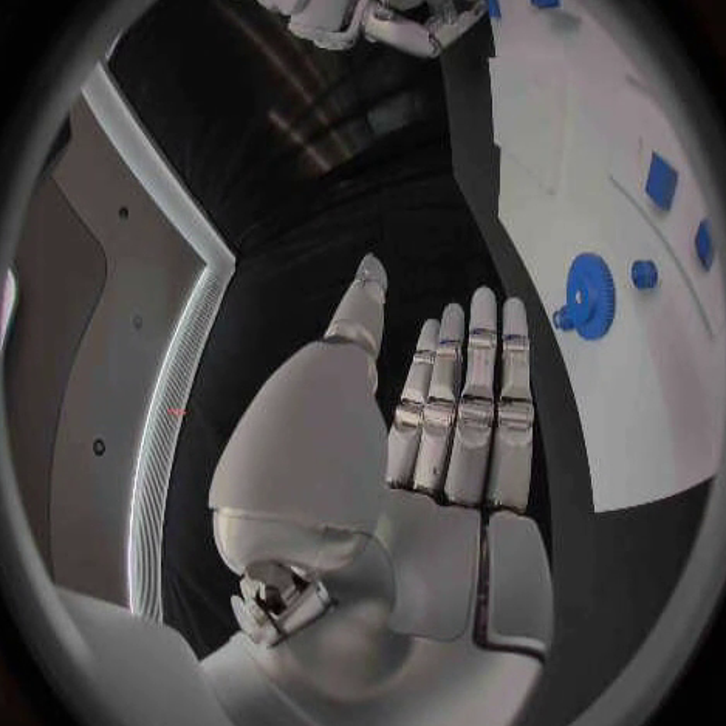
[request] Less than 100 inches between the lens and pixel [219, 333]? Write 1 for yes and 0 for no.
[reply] 1
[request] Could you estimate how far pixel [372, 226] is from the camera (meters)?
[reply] 1.083 meters
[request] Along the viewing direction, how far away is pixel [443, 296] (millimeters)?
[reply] 776 millimeters
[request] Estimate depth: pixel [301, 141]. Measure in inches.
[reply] 37.9 inches
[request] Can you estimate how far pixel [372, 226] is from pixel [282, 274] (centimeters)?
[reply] 61.1 centimeters
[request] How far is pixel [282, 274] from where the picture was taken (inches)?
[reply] 49.1 inches
